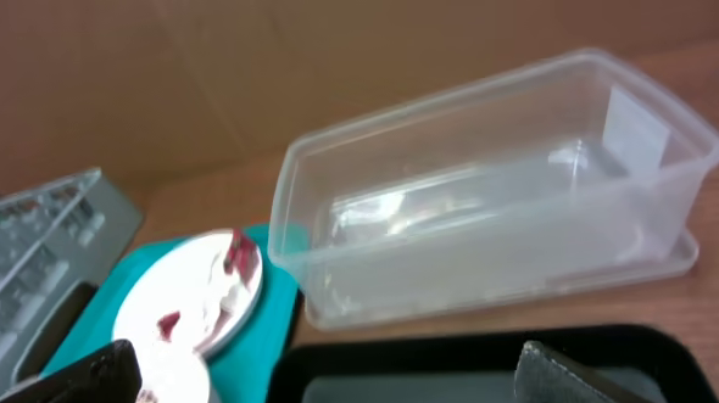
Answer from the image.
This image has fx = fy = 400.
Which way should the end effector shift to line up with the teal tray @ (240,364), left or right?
left
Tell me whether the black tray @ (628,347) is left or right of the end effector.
right
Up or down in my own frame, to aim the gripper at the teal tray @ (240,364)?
down
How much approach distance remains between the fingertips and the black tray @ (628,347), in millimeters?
~124 millimeters
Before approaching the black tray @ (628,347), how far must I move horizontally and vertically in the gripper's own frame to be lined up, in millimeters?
194 millimeters right; 110 millimeters down
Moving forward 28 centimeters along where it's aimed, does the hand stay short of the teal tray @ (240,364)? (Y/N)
N
